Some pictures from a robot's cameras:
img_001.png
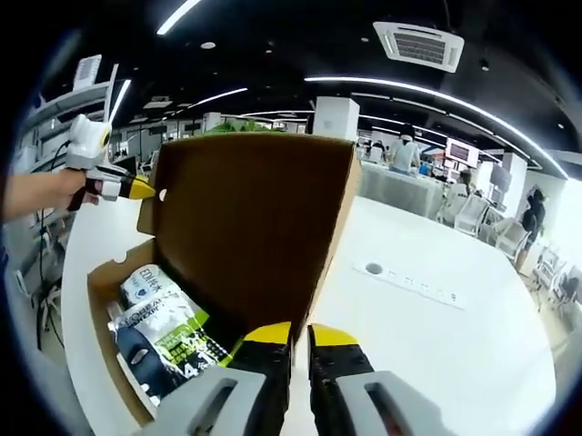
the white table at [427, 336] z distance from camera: 0.233 m
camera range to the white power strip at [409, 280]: 0.369 m
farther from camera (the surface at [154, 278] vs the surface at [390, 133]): the surface at [390, 133]
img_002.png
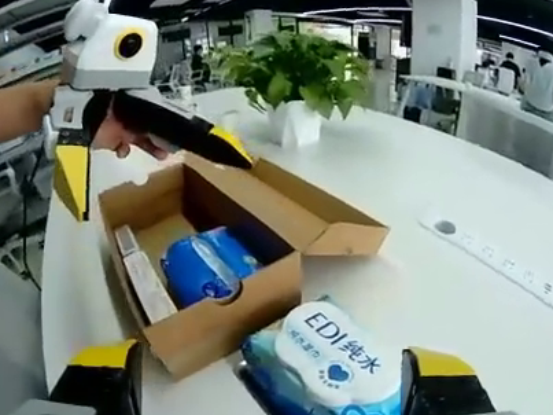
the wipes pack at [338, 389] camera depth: 0.161 m
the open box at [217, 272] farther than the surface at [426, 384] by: 0.204 m
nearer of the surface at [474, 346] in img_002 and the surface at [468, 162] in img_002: the surface at [474, 346] in img_002
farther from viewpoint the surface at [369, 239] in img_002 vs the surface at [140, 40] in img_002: the surface at [369, 239] in img_002
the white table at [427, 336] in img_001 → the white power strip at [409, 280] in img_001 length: 0.155 m
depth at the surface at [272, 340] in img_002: 0.212 m
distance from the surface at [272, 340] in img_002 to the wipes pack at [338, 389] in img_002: 0.069 m
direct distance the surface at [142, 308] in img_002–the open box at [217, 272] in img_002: 0.082 m
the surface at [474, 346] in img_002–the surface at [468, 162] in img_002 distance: 0.603 m
